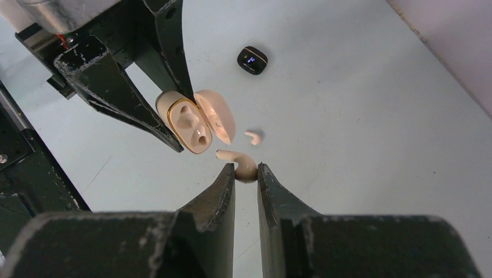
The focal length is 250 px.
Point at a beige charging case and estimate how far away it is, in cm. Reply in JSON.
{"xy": [188, 118], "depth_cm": 17.8}
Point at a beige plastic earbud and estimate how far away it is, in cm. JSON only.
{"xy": [246, 170], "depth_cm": 14.3}
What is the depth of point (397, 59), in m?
0.513
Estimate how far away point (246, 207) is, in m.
0.423
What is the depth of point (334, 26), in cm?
51.0
